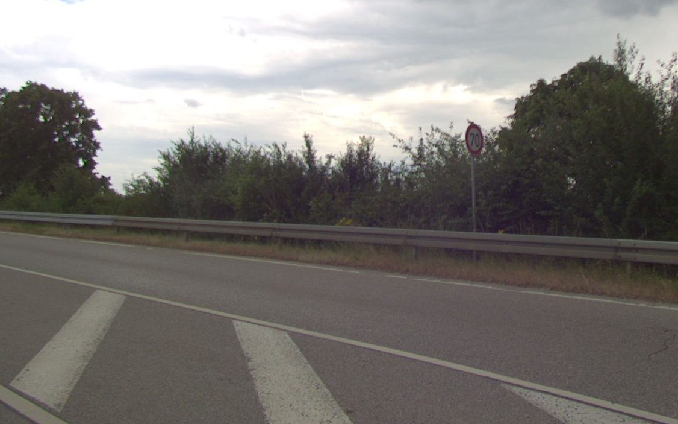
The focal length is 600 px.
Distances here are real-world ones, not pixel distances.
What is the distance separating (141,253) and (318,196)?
4.70 m

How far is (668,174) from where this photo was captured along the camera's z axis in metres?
10.5

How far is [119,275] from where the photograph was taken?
36.3ft

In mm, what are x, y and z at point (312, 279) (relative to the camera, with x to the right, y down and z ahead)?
(-430, 1084, 10074)

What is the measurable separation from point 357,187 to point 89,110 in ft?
103

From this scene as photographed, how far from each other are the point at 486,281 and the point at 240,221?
377 inches

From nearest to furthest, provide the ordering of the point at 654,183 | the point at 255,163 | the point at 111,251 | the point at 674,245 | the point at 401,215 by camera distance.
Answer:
the point at 674,245
the point at 654,183
the point at 401,215
the point at 111,251
the point at 255,163

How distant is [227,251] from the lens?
1454cm

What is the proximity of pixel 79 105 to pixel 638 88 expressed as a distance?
37.4 m

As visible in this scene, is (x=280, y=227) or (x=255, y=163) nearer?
(x=280, y=227)

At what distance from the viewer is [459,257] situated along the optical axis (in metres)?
12.3

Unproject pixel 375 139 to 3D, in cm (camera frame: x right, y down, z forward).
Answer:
(102, -195, 1647)

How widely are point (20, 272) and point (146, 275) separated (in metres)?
2.50

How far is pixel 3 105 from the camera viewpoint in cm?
3846

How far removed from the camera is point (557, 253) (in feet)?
30.8

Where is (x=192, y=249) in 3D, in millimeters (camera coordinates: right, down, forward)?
(-3705, 930, 15493)

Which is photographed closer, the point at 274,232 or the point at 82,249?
the point at 274,232

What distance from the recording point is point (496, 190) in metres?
12.0

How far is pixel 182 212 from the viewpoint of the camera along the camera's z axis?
62.8ft

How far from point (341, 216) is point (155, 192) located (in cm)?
962

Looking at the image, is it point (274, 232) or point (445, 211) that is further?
point (274, 232)

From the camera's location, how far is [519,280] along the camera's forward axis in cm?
922

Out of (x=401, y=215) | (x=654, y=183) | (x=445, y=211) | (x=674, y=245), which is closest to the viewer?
(x=674, y=245)
